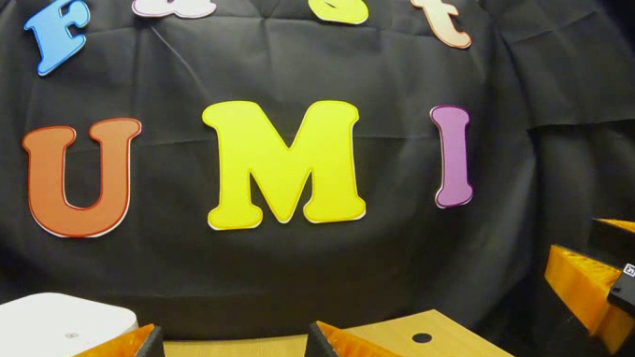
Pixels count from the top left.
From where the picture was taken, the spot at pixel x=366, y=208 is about 65 cm away.
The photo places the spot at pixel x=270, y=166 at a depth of 59 cm.
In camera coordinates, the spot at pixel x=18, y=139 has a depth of 42 cm.
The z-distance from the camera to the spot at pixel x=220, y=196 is 55 cm.
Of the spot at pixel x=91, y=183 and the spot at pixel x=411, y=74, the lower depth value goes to the spot at pixel x=91, y=183.
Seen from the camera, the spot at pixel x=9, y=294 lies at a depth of 37 cm.
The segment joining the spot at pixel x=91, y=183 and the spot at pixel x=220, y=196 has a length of 28 cm.
